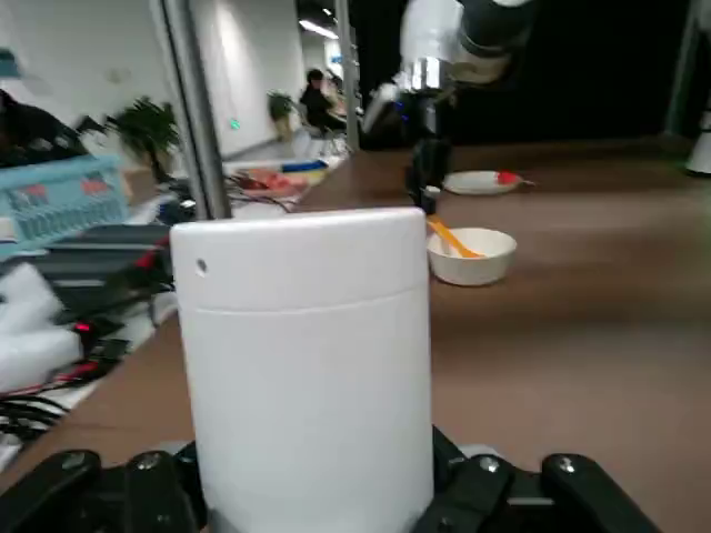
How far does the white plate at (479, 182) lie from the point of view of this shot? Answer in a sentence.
By my estimate, the white plate at (479, 182) is 104.9 centimeters from the camera.
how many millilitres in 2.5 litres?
2.5 litres is 2500 millilitres.
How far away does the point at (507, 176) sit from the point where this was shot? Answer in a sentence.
The range from the camera to the point at (507, 176) is 104.9 centimeters.
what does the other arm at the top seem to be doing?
handling an orange utensil at a bowl
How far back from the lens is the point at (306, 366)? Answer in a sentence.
The point at (306, 366) has a depth from the camera of 8.1 centimeters.
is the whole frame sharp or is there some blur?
There's some blur, most noticeably in the background.
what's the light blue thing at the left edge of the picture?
a plastic basket
